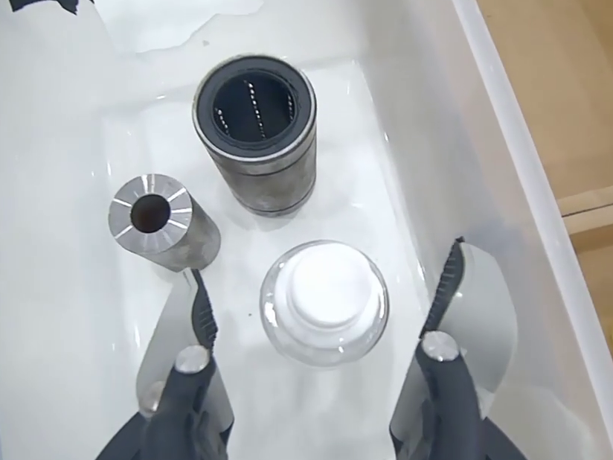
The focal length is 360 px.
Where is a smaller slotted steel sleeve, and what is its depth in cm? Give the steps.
Location: (162, 223)
Opposite edges: (148, 259), (184, 186)
Size in the image = √((184 − 148)² + (259 − 186)²) = 81 px
Actual size ≈ 3.6 cm
Depth = focal length × actual size / size in the image = 360 × 3.6 / 81 = 16.0 cm
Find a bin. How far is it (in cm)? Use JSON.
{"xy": [519, 133], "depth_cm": 11.8}
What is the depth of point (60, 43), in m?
0.170
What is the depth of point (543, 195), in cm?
11.4
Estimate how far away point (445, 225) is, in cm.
17.4
